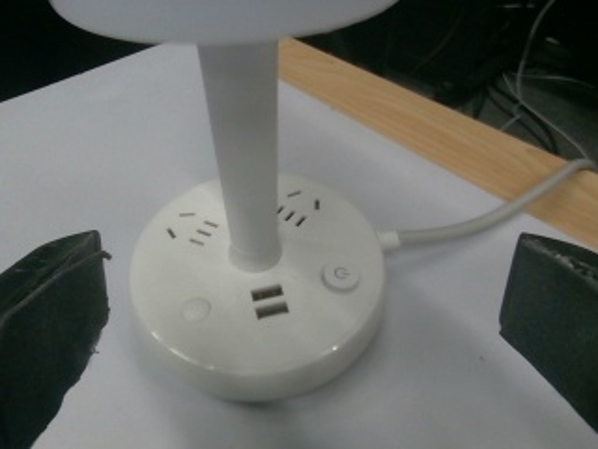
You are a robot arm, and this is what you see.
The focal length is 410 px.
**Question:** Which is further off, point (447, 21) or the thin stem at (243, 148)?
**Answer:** Point (447, 21), it's more distant.

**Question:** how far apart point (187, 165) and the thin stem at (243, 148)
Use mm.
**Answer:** It comes to 152 mm.

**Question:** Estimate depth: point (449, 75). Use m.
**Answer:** Depth: 1.416 m.

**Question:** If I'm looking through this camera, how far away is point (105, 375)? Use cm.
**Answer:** Roughly 17.2 cm.

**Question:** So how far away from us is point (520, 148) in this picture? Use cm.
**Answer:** Roughly 32.7 cm from the viewpoint.

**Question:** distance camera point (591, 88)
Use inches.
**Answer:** Roughly 59.9 in from the viewpoint.

